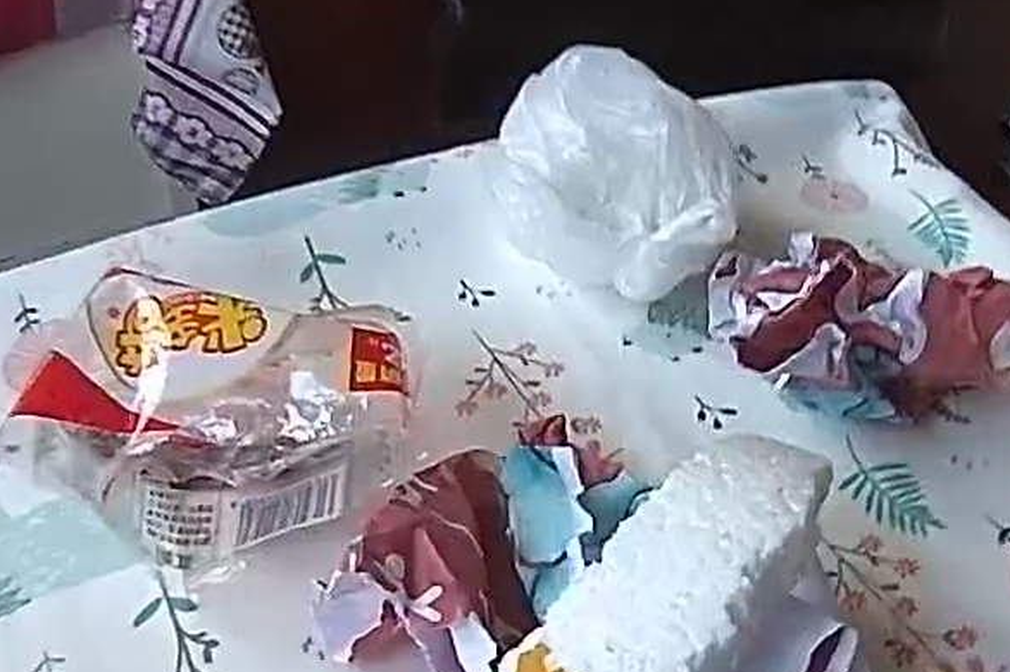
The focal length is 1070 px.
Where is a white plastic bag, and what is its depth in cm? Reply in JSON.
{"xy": [610, 176], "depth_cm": 24.2}
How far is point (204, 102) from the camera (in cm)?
78.1
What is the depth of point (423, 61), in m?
0.853
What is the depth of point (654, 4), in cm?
89.2
